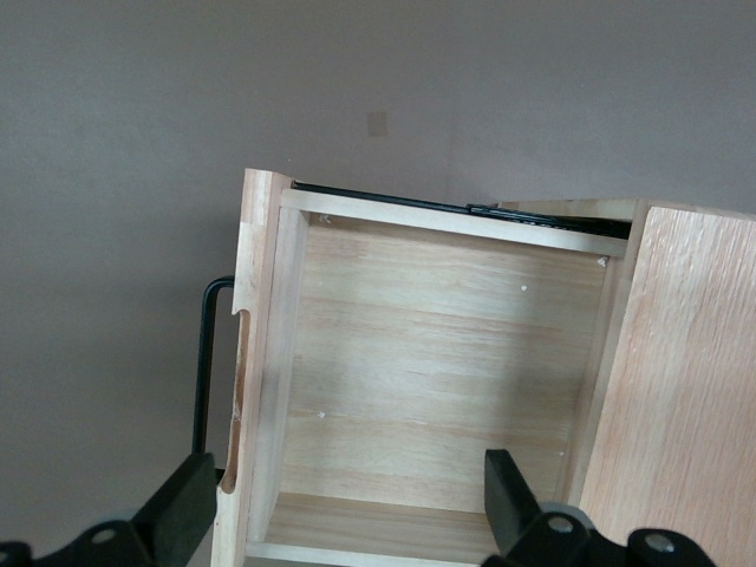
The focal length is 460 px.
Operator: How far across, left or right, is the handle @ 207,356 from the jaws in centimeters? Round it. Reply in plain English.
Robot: 12 centimetres left, more or less.
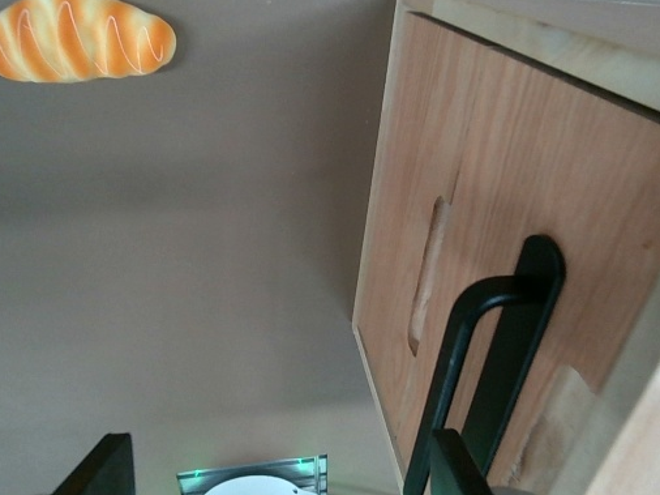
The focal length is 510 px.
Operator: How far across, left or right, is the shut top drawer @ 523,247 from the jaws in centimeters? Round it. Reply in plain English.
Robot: 10 centimetres right, more or less.
